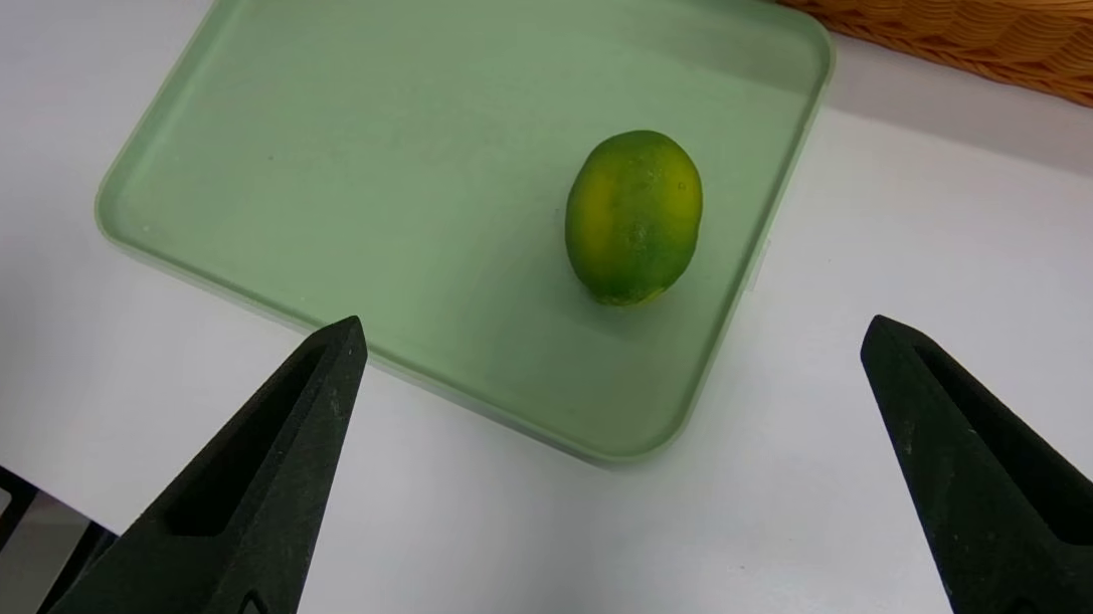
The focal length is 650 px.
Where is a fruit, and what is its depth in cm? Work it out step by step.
Pixel: (632, 219)
Opposite edges: (633, 131), (633, 303)
Size in the image = 303 - 131 = 172 px
Actual size ~ 7.9 cm
Depth = focal length * actual size / size in the image = 650 * 7.9 / 172 = 29.9 cm
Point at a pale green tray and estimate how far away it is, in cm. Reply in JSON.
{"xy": [369, 132], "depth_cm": 39.1}
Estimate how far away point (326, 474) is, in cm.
10.1
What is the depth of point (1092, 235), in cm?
31.5
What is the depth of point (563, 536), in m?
0.315
